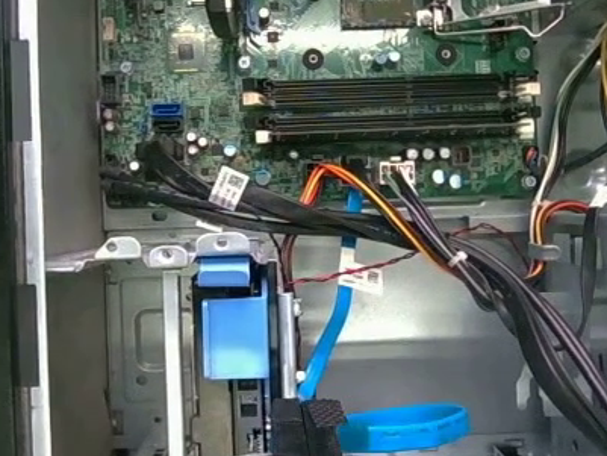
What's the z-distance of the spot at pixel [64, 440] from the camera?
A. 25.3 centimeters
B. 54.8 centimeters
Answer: A. 25.3 centimeters
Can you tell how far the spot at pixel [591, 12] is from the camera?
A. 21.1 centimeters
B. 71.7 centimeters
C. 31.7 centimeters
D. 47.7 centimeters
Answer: C. 31.7 centimeters
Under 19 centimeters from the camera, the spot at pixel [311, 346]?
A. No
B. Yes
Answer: A. No
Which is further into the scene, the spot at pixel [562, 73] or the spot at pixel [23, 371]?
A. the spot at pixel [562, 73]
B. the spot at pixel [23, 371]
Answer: A. the spot at pixel [562, 73]
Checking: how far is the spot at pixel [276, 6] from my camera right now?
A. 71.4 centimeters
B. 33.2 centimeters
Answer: B. 33.2 centimeters
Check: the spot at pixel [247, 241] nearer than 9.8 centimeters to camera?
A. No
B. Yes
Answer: A. No
